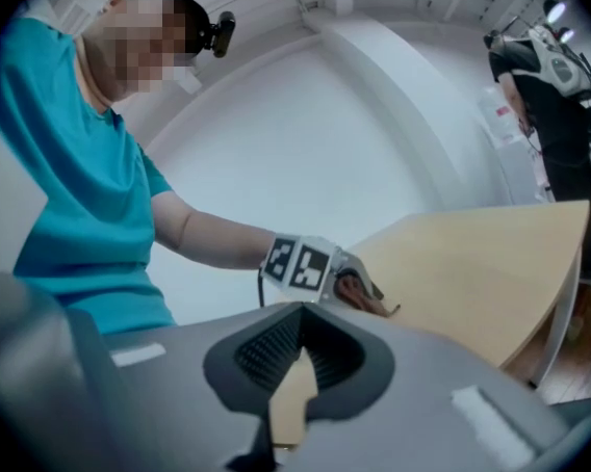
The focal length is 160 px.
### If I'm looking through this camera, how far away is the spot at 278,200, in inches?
42.0in

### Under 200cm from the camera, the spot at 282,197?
yep

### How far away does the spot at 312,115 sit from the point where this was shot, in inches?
38.1in

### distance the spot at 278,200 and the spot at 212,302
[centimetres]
104.9cm

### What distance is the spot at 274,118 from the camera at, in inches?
40.0in

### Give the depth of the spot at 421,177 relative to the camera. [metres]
0.875m

